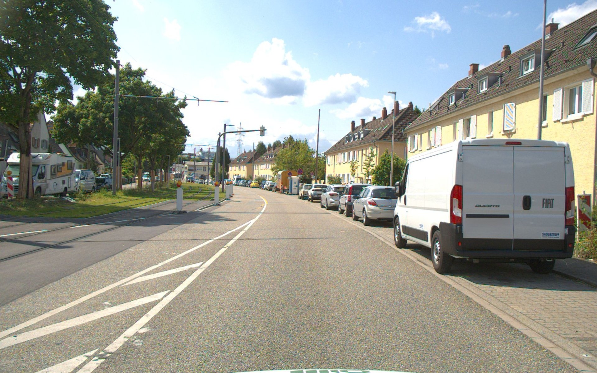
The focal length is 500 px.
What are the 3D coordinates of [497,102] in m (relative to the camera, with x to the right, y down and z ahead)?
(10.82, -4.30, 27.97)

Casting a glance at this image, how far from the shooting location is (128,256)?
10057 mm

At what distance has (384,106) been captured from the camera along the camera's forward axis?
66.5 metres

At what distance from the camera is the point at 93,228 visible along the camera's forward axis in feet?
51.4

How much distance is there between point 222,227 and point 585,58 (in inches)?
631

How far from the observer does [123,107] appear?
149 feet

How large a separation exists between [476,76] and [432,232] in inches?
1282

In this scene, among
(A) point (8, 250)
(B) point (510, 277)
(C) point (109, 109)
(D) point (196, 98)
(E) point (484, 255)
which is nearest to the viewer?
(B) point (510, 277)

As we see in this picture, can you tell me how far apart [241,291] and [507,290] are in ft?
12.3

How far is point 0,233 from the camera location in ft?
44.1

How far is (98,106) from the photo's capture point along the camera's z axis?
4582 centimetres

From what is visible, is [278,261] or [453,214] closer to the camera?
[453,214]

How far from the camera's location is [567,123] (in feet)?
70.0

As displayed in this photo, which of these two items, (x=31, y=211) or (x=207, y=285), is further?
(x=31, y=211)

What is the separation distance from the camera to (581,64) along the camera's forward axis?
19863 mm

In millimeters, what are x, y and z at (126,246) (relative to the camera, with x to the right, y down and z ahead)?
(-4064, 1367, 11514)

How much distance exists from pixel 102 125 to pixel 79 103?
643 cm

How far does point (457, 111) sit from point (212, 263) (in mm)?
27756

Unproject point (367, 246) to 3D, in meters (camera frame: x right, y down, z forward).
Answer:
(1.53, 1.43, 12.00)

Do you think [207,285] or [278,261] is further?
[278,261]

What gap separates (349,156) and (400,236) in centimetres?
5872

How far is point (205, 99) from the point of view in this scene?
39208mm

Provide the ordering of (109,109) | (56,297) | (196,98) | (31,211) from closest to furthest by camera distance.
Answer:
(56,297) → (31,211) → (196,98) → (109,109)
